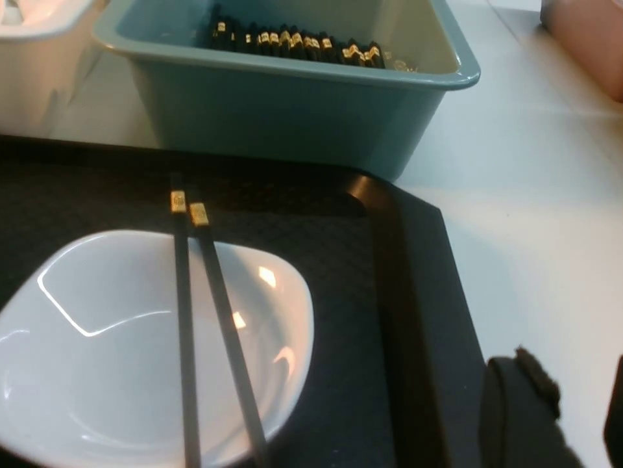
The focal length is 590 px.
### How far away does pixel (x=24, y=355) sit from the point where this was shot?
I'd estimate 24.8 cm.

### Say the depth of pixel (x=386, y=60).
Approximately 58.3 cm.

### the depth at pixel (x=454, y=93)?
Maybe 56.3 cm.

